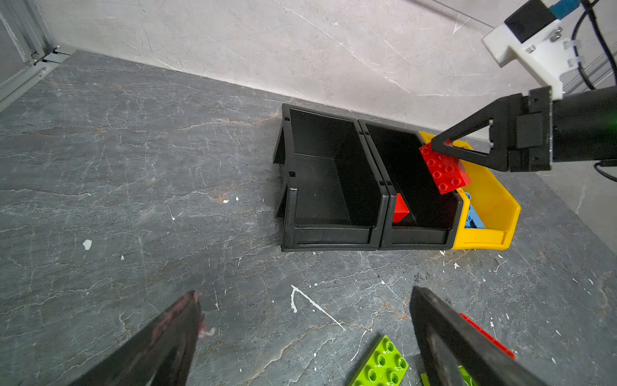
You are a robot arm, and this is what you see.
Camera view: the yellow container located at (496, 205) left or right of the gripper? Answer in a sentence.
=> The yellow container located at (496, 205) lies to the gripper's right.
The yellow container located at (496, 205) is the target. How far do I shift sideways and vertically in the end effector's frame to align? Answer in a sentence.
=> In the gripper's own frame, pointing the fingers straight at the yellow container located at (496, 205) calls for a shift of 12.3 in right and 4.0 in down.
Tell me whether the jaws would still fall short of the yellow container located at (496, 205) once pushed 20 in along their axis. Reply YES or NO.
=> NO
